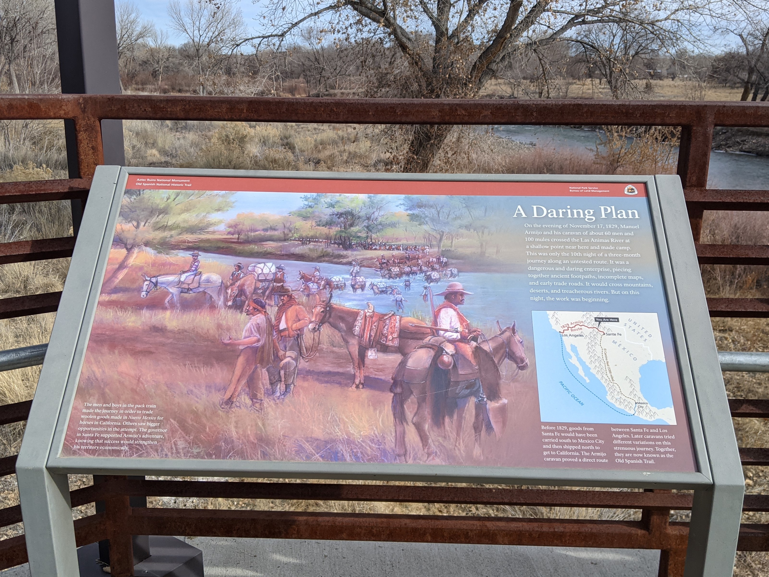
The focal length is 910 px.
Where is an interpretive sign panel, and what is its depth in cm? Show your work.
Location: (386, 326)
Edges: (95, 321), (672, 331)
Apparent span = sqrt((672 - 95)**2 + (331 - 321)**2) = 577 px
True span ~ 91.0 cm
Distance = focal length * true span / apparent span = 910 * 91.0 / 577 = 143.5 cm
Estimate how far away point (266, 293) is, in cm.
147.4
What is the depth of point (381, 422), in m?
1.371
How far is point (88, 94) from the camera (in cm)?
172.6
